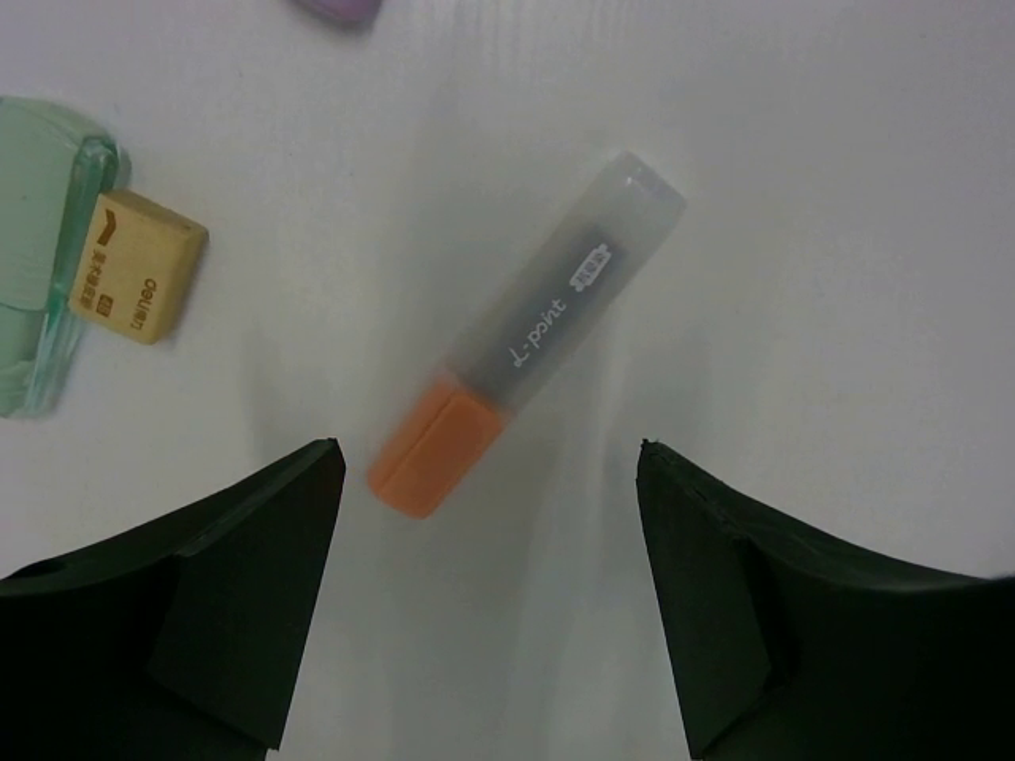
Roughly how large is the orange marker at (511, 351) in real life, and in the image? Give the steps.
True span ≈ 11.8 cm
Opposite edges: (386, 502), (657, 177)
Apparent span = √((657 - 386)² + (502 - 177)²) = 423 px
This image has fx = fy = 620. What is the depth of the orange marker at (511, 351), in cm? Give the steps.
Depth = focal length · true span / apparent span = 620 · 11.8 / 423 = 17.3 cm
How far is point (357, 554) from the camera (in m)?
0.20
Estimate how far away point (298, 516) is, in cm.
12.2
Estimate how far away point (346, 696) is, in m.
0.23
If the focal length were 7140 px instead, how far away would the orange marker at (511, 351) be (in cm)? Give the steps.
Depth = focal length · true span / apparent span = 7140 · 11.8 / 423 = 199.2 cm
